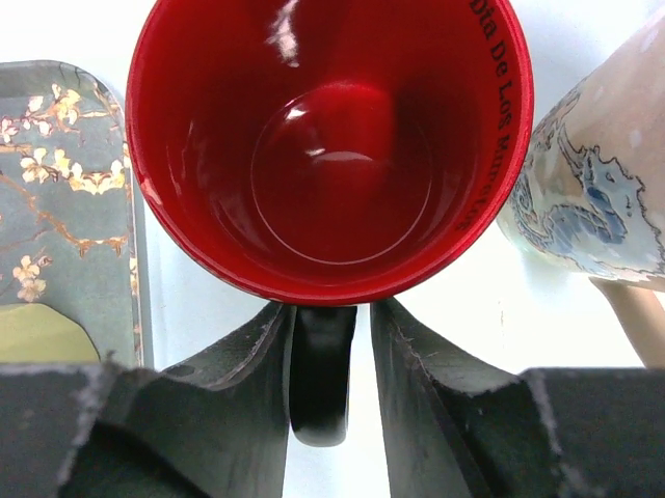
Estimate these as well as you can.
Operator: In mm, what is the displacement from the camera's optical center to the handle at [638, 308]? Use the axes x right, y up, z backward.
Robot: (115, -22, -153)
